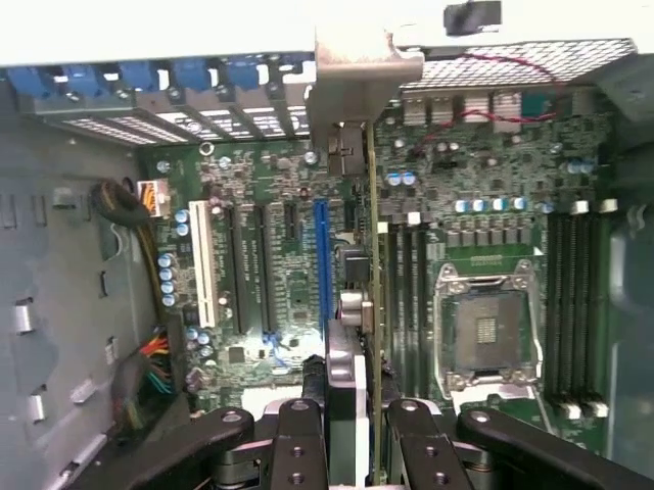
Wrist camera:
(1) what's the real distance the square silver CPU socket at (488,333) to the green motherboard at (276,287)
Solution: 0.157 meters
(2) Depth-wise, how much farther is the square silver CPU socket at (488,333) than pixel (359,357)?
Solution: 0.166 meters
(3) I want to know how far pixel (639,248) is from pixel (359,357).
Solution: 0.245 meters
(4) From this vantage point, how far off is the green motherboard at (276,287)?
Solution: 0.283 meters
(5) From where this photo was taken, how far away is pixel (639,248)?
Solution: 0.265 meters
